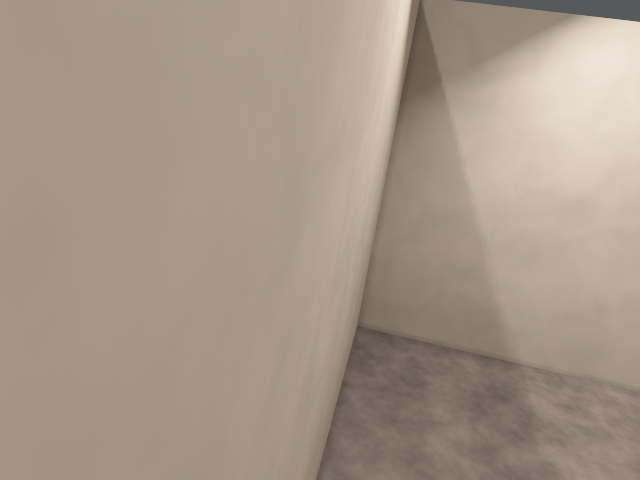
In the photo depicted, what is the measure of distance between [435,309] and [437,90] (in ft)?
5.487

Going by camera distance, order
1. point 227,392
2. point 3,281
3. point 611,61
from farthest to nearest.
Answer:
point 611,61 > point 227,392 > point 3,281

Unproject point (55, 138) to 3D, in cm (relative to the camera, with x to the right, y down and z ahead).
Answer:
(-9.2, -3.5, 15.4)

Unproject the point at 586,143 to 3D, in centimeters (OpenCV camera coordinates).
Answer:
(177.8, -64.4, 296.3)

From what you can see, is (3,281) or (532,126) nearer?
(3,281)

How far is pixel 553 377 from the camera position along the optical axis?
3.453m

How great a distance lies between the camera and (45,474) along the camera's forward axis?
0.607 feet

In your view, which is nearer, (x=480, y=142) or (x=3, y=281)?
(x=3, y=281)

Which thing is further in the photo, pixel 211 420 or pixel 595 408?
pixel 595 408

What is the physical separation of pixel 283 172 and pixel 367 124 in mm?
801

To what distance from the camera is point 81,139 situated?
16.6 centimetres

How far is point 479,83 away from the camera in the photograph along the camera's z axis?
2983 mm

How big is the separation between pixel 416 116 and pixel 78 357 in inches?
125.28

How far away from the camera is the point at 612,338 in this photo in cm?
334.3

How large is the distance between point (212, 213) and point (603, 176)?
338.4 centimetres

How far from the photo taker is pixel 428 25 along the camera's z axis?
9.637 ft

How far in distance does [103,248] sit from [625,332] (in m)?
3.974

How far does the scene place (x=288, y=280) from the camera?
592mm

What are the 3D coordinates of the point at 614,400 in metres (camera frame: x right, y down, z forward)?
(2.177, 1.187, 3.283)

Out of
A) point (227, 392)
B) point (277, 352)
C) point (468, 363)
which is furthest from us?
point (468, 363)

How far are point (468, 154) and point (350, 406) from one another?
1.900 metres

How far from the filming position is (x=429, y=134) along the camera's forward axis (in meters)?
3.154

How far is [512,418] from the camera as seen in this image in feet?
9.652
